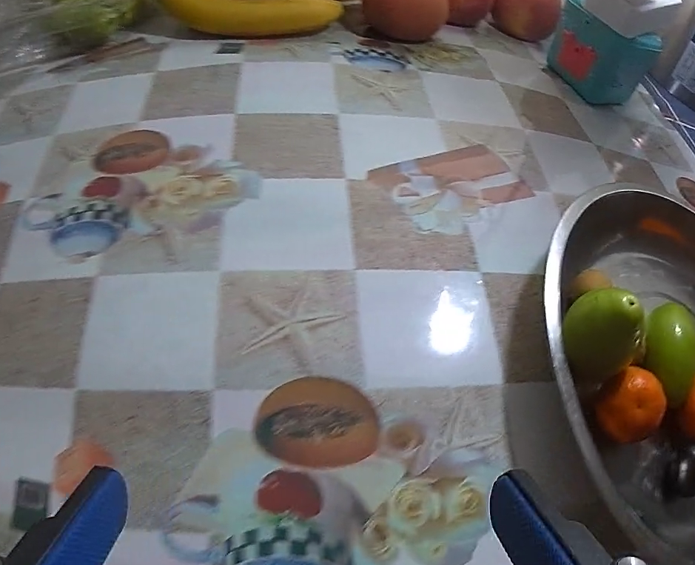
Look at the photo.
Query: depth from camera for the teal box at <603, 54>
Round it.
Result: It's roughly 0.31 m from the lens.
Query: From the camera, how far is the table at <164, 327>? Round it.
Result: The table at <164, 327> sits about 0.20 m away.
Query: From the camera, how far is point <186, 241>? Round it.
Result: The depth is 0.23 m.
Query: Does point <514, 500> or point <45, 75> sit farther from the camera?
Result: Point <45, 75> lies farther out.
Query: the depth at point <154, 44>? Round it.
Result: That's 0.33 m.
